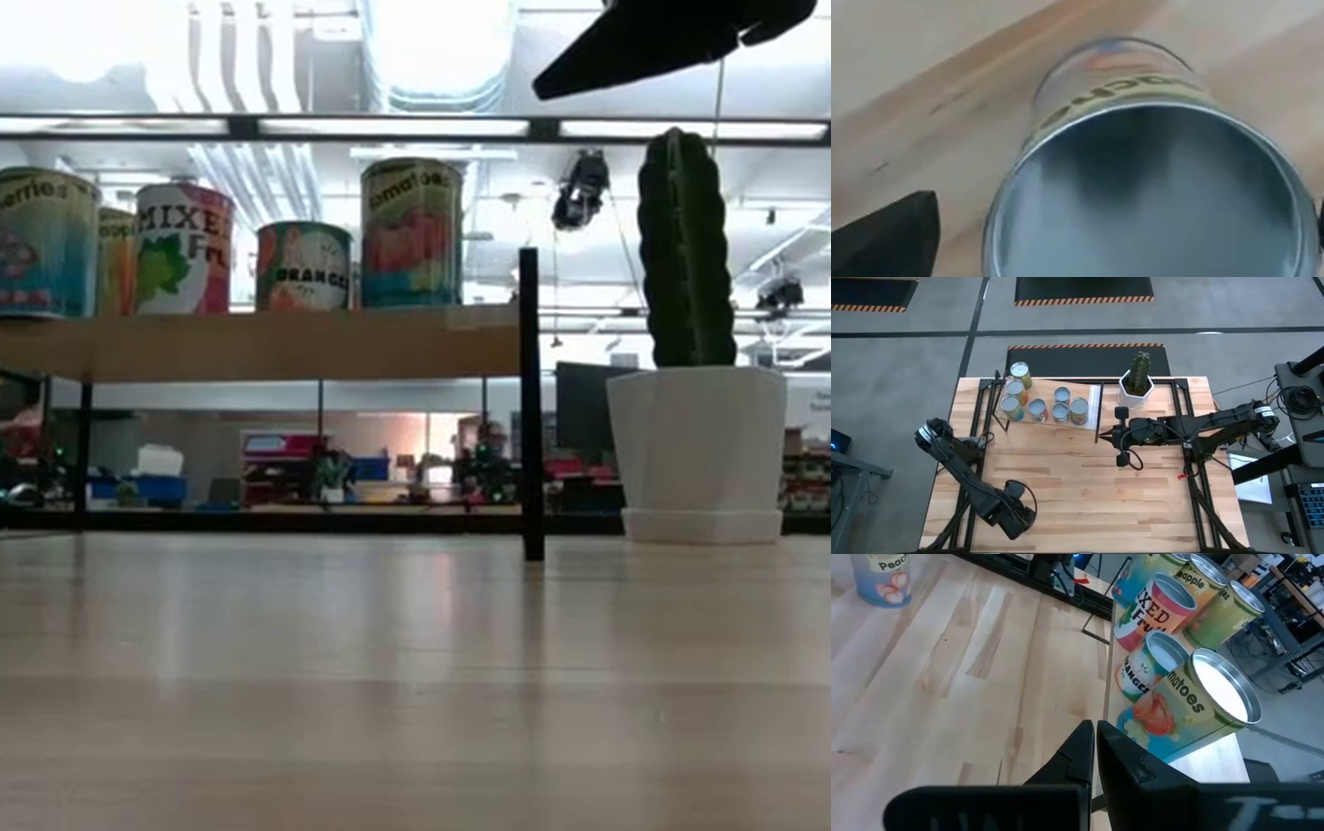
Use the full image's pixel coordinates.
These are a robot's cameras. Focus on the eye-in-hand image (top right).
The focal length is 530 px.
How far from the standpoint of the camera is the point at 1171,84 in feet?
0.389

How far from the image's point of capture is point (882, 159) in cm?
20.9

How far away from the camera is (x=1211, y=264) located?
113mm

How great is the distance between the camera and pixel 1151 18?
0.623 feet

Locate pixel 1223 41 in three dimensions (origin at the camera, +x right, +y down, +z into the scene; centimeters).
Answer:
(5.3, -3.5, 19.3)

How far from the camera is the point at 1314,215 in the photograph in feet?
0.354

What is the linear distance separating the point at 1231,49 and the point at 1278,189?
0.323 ft

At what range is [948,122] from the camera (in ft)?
0.667

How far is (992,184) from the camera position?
0.212 m

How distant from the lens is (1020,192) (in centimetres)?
10.8

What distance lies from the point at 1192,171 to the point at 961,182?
126mm

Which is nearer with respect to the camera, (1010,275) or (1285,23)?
(1010,275)

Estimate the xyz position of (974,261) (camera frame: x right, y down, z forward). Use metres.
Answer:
(-0.043, 0.051, 0.224)

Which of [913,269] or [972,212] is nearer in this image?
[913,269]

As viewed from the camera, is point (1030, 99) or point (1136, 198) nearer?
point (1136, 198)

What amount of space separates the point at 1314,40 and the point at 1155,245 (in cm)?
12.2

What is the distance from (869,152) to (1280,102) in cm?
16.0
